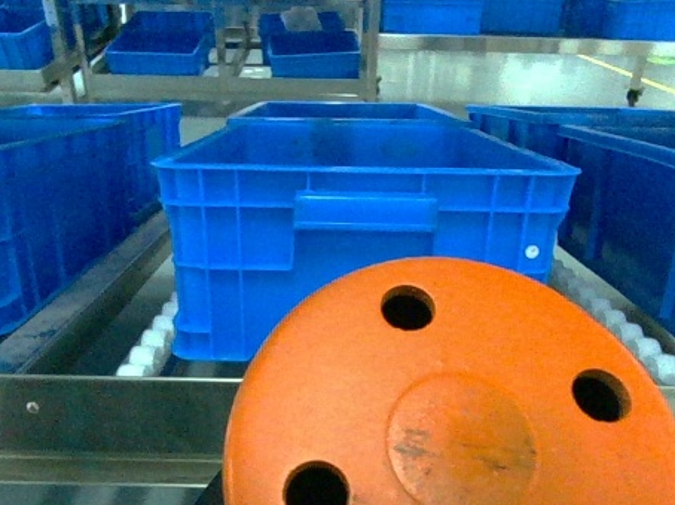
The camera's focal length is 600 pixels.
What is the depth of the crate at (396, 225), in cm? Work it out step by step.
Physical size ≈ 29.6 cm
Edges: (175, 247), (565, 210)
Size in the image = √((565 - 175)² + (247 - 210)²) = 392 px
Depth = focal length · physical size / size in the image = 600 · 29.6 / 392 = 45.3 cm
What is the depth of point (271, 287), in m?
0.466
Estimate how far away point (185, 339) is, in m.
0.488
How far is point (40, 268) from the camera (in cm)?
58.8
